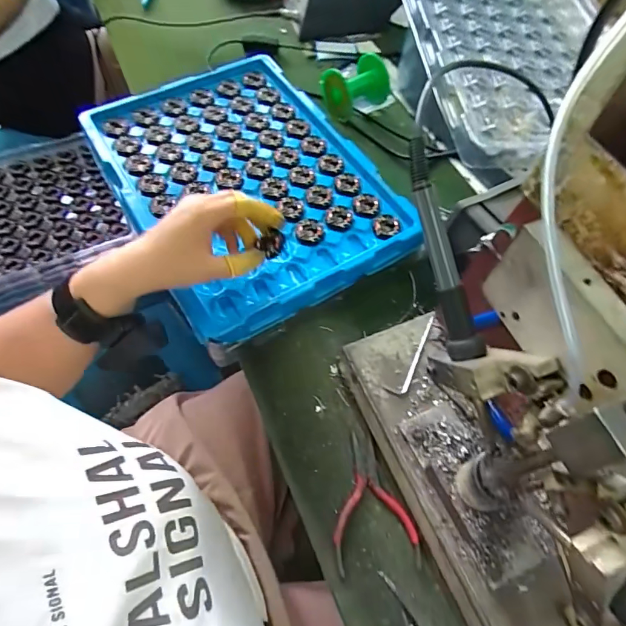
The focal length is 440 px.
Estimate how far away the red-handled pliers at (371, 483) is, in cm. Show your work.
Edge pixels: (353, 430), (419, 569)
True size parallel to the image plane ≈ 13.4 cm
Size in the image = √((419 - 353)² + (569 - 430)²) = 154 px
Distance = focal length · true size / size in the image = 440 · 13.4 / 154 = 38.3 cm
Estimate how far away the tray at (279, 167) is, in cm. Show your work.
Edge pixels: (189, 76), (314, 306)
True size parallel to the image plane ≈ 30.8 cm
Size in the image = √((314 - 189)² + (306 - 76)²) = 262 px
Distance = focal length · true size / size in the image = 440 · 30.8 / 262 = 51.7 cm
